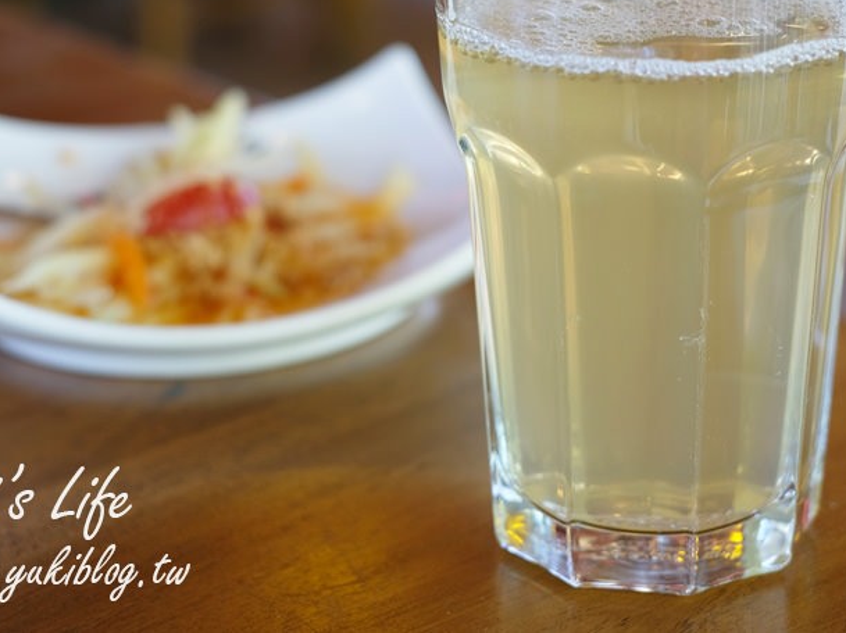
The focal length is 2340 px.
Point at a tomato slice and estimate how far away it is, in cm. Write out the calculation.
Pixel: (199, 206)
Edge pixels: (145, 221), (256, 192)
Apparent size = sqrt((256 - 145)^2 + (221 - 192)^2) = 115 px
Real size: about 2.9 cm
Depth = focal length * real size / apparent size = 2340 * 2.9 / 115 = 59.0 cm
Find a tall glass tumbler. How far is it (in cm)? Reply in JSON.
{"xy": [657, 175], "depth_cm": 48.4}
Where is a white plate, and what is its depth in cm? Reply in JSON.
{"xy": [92, 154], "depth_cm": 67.1}
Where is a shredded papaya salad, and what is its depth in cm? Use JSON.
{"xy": [202, 236], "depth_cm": 59.5}
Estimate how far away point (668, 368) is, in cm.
50.0
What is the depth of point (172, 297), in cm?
59.3
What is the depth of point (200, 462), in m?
0.542
